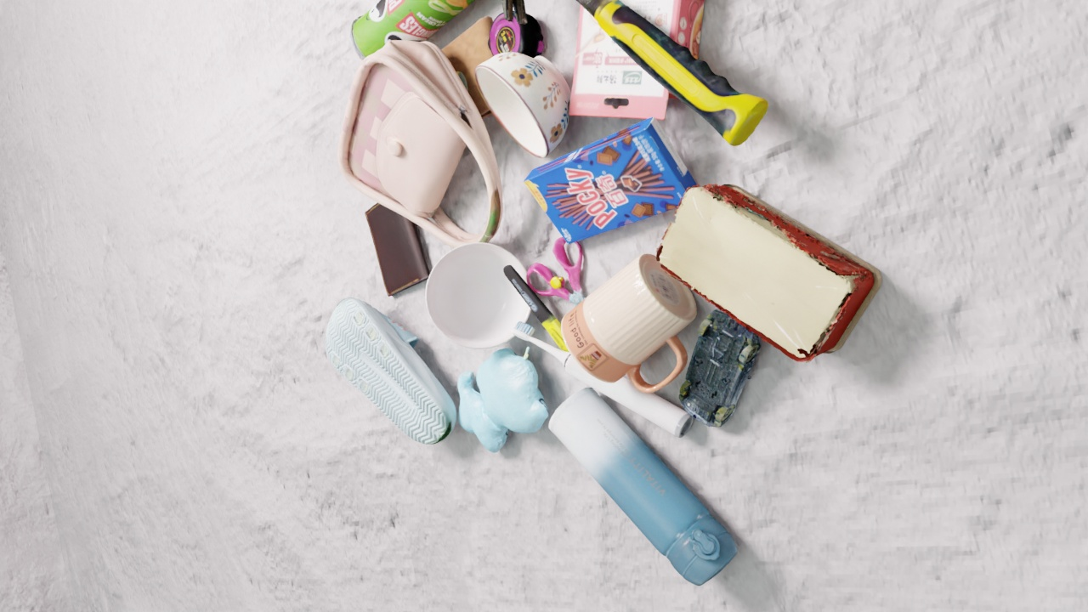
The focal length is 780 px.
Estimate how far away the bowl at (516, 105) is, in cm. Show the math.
Edges: (481, 63), (553, 149)
Physical span ≈ 11.6 cm
Span in pixels = √((553 − 481)² + (149 − 63)²) = 112 px
Depth = focal length × physical span / span in pixels = 780 × 11.6 / 112 = 80.8 cm
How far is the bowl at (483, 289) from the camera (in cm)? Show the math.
Edges: (478, 242), (478, 349)
Physical span ≈ 12.1 cm
Span in pixels = 349 − 242 = 107 px
Depth = focal length × physical span / span in pixels = 780 × 12.1 / 107 = 88.2 cm
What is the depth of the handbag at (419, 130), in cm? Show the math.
Edges: (387, 42), (486, 242)
Physical span ≈ 25.8 cm
Span in pixels = √((486 − 387)² + (242 − 42)²) = 223 px
Depth = focal length × physical span / span in pixels = 780 × 25.8 / 223 = 90.2 cm
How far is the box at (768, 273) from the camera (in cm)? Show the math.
Edges: (674, 214), (855, 325)
Physical span ≈ 17.9 cm
Span in pixels = √((855 − 674)² + (325 − 214)²) = 212 px
Depth = focal length × physical span / span in pixels = 780 × 17.9 / 212 = 65.9 cm
